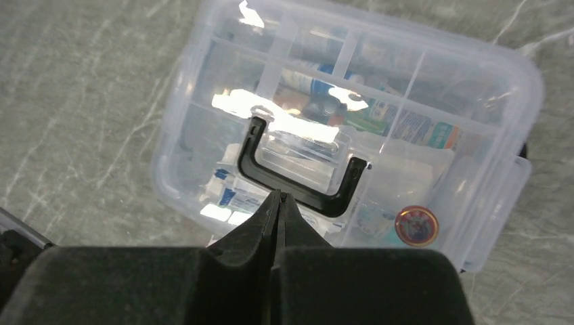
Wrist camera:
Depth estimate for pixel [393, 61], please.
~169mm.
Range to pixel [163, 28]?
~376mm.
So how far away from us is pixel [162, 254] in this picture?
~33mm.
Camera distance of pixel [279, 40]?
~191mm.
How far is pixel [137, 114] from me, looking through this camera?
~393mm.
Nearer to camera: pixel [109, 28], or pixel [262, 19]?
Pixel [262, 19].
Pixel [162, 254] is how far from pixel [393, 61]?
~169mm.
